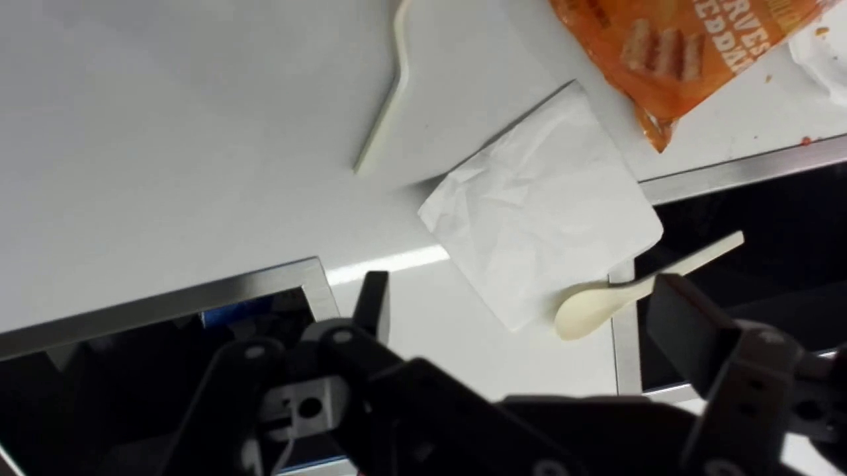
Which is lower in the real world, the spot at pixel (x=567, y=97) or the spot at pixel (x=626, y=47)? spot at pixel (x=567, y=97)
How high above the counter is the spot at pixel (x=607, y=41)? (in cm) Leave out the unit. 3.6
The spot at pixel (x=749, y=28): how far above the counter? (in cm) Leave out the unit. 7.7
